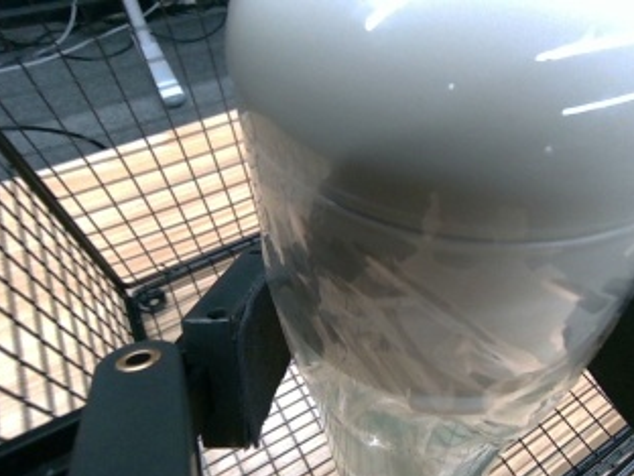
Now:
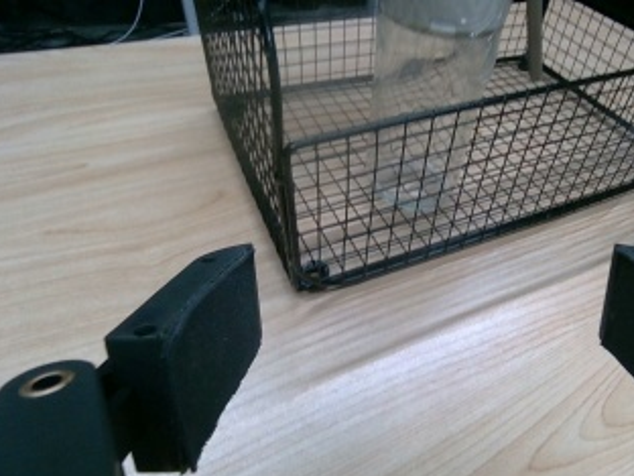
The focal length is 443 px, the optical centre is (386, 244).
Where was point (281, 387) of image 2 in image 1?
out of view
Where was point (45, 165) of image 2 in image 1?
out of view
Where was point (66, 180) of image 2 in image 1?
out of view
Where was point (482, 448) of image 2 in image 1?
out of view
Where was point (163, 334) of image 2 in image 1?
on the gripper
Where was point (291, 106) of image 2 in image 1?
hidden
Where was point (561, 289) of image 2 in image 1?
out of view
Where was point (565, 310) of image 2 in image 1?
out of view
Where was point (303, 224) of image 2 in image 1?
out of view
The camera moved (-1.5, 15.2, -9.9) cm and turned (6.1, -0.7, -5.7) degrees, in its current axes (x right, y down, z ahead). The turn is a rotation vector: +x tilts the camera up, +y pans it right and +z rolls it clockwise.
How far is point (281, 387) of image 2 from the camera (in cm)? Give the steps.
In image 1: out of view, so can't triangulate
Estimated depth: about 20.4 cm
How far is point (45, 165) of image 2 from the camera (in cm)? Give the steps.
In image 1: out of view, so can't triangulate
Estimated depth: about 28.6 cm
